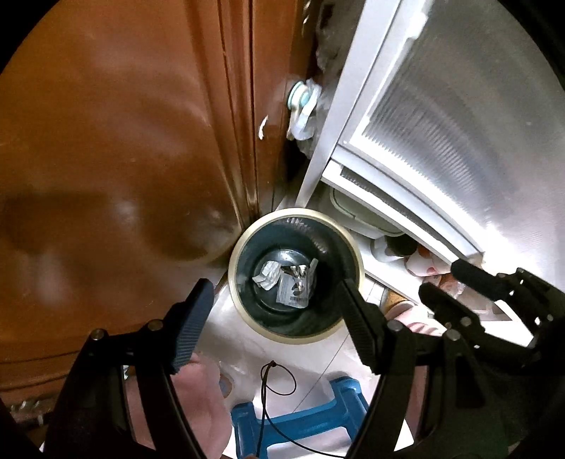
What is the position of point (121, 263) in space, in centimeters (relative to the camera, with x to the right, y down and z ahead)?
(-10.4, 2.6, 11.6)

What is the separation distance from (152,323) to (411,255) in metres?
0.512

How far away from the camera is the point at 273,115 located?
199mm

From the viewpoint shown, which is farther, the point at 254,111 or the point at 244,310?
the point at 244,310

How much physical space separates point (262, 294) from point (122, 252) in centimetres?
45.2

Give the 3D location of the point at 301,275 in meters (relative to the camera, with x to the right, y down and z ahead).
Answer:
(0.061, 0.126, 0.532)

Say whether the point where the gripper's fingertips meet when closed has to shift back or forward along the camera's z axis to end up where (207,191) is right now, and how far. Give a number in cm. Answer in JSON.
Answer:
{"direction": "forward", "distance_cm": 5.0}

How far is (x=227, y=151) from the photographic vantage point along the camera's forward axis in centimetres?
16.9

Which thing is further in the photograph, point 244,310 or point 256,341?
point 256,341

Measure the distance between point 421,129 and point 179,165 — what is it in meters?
0.191

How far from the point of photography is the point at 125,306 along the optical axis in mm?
142

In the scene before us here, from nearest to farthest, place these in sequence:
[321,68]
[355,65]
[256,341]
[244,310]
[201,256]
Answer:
[355,65] → [321,68] → [201,256] → [244,310] → [256,341]

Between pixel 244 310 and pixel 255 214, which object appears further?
pixel 255 214

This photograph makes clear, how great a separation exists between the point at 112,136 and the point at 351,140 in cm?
19.8

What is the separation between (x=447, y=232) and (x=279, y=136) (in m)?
0.238

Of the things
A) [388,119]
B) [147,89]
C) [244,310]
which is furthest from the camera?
[244,310]

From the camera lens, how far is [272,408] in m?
0.448

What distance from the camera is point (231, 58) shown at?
96mm

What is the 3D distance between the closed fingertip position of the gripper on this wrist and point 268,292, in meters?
0.428

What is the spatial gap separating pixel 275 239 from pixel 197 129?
0.397m

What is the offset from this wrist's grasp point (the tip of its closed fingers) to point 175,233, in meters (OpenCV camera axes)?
(-0.085, -0.028, 0.039)

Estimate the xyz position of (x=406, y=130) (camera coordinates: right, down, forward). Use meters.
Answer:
(0.114, -0.083, 0.154)

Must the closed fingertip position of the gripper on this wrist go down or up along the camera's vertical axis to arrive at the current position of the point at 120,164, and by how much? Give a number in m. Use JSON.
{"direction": "up", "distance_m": 0.063}

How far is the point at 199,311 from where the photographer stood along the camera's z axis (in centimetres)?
8.9

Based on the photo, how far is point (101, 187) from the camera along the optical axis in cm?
7.4

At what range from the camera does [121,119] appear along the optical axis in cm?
6.5

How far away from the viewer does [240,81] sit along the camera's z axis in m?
0.120
